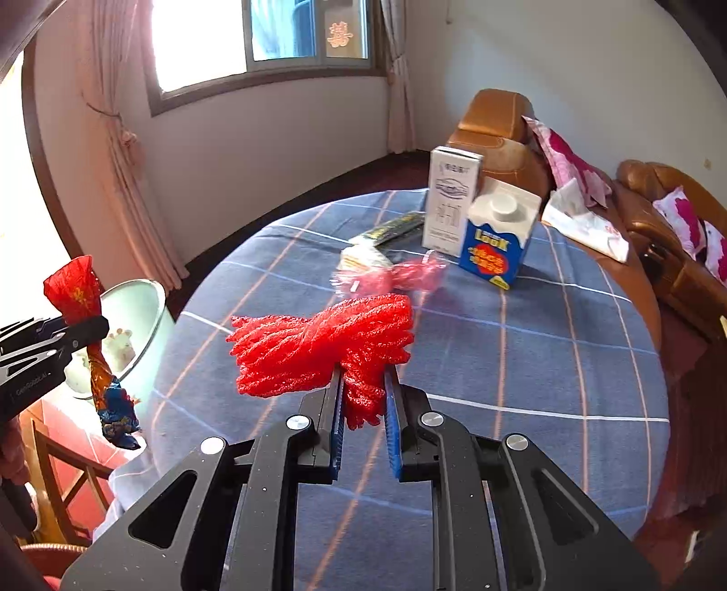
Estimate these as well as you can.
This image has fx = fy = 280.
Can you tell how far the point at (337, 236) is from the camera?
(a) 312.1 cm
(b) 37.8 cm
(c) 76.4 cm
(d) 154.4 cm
b
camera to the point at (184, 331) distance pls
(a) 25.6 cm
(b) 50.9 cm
a
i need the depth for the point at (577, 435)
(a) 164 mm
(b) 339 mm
a
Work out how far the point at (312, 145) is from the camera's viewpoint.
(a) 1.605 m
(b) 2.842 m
a
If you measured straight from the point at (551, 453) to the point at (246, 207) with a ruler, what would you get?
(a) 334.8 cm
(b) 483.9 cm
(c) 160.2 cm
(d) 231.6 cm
c
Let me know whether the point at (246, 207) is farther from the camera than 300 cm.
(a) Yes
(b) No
b
